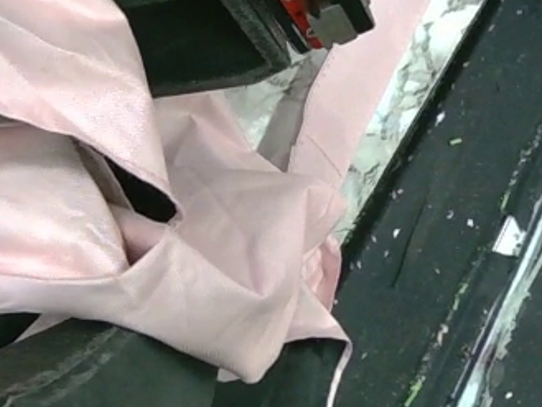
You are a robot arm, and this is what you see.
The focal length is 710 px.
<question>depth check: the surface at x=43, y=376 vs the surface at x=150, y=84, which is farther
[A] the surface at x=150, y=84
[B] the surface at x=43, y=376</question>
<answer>[A]</answer>
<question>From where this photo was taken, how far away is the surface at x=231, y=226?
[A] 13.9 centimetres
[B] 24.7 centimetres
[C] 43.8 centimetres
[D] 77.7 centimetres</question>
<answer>[A]</answer>
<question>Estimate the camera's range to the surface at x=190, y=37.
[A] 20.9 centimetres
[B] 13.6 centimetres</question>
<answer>[B]</answer>
